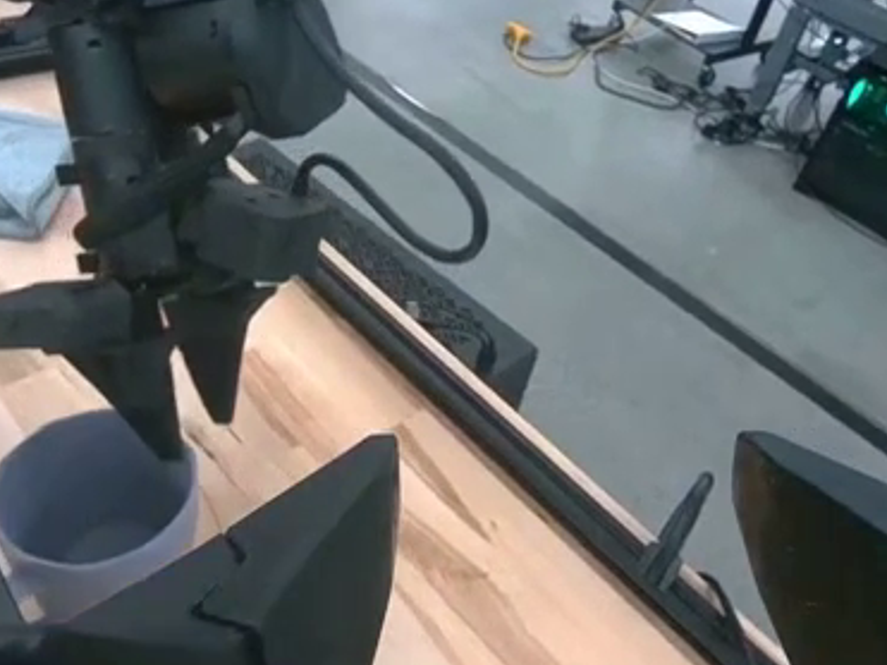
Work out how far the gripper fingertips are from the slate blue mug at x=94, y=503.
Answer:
37.4 cm
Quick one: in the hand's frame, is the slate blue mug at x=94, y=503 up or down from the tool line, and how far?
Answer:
17.3 cm down
